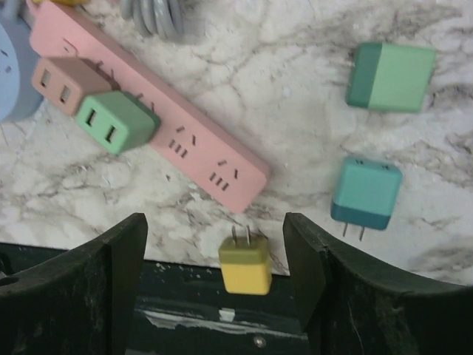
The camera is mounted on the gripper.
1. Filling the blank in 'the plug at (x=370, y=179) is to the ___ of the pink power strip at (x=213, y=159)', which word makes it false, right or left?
left
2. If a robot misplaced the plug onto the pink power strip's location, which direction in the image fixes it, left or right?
right
